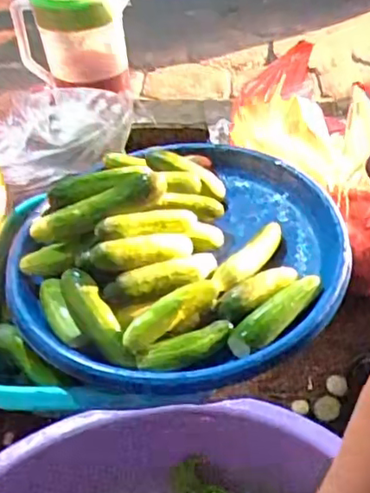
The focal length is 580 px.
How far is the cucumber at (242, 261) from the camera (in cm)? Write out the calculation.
Edges: (217, 286), (281, 231)
Real size ≈ 9.8 cm
Size in the image = √((281 - 217)² + (286 - 231)²) = 84 px
Distance = focal length × real size / size in the image = 580 × 9.8 / 84 = 67.7 cm
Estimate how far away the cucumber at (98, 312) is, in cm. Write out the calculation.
Edges: (67, 270), (125, 367)
Real size ≈ 11.1 cm
Size in the image = √((125 - 67)² + (367 - 270)²) = 113 px
Distance = focal length × real size / size in the image = 580 × 11.1 / 113 = 57.0 cm
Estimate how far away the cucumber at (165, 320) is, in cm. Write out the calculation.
Edges: (121, 339), (219, 292)
Real size ≈ 10.8 cm
Size in the image = √((219 - 121)² + (339 - 292)²) = 109 px
Distance = focal length × real size / size in the image = 580 × 10.8 / 109 = 57.5 cm
